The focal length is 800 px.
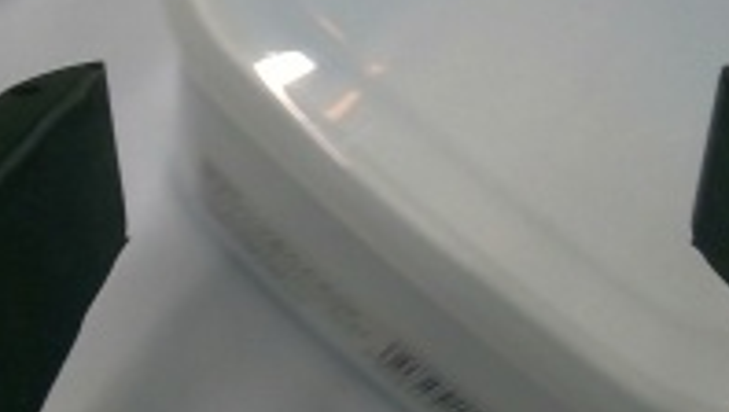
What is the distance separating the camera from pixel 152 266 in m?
0.150

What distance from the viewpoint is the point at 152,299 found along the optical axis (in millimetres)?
148

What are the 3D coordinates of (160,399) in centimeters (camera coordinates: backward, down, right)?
(-14.1, 3.3, -3.5)

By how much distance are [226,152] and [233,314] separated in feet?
0.113

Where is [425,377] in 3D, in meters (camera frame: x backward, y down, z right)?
(-0.139, 0.029, 0.010)

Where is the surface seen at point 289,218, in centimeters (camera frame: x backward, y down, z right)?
(-12.8, 0.2, -1.2)

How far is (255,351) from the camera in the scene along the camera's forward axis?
15.0 centimetres

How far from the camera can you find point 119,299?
14.6cm

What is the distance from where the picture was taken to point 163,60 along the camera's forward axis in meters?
0.169

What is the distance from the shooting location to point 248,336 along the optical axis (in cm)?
15.0

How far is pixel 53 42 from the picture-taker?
163mm

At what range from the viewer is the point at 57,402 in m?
0.137

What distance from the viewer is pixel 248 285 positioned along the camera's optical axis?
0.154 metres
